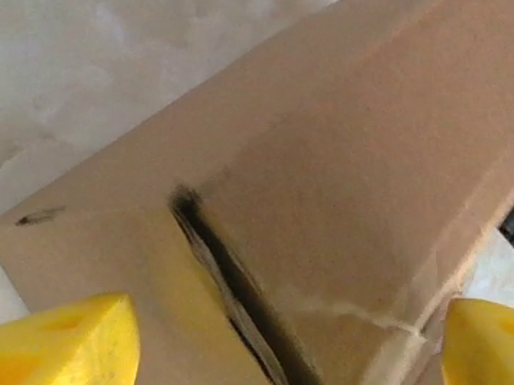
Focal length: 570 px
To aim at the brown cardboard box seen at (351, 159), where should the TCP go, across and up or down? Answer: 10 millimetres right / 25 millimetres up
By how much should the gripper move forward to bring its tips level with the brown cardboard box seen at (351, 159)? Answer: 12 millimetres
